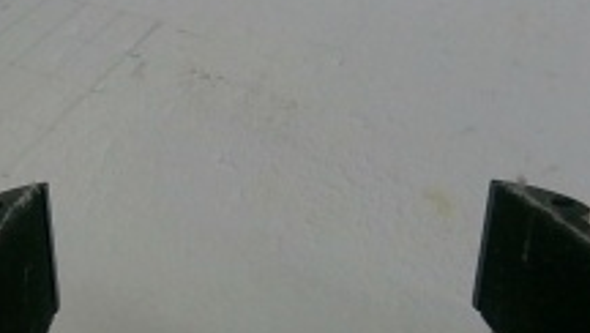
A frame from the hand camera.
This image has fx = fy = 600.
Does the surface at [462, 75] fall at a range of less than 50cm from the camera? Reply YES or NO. YES.
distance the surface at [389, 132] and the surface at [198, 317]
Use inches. Around 3.5in, point to point.
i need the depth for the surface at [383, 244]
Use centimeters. It's about 16.7cm away.
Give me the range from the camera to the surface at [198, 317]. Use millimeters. It's roughly 148mm from the lens.
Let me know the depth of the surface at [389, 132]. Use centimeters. About 19.9cm from the camera.
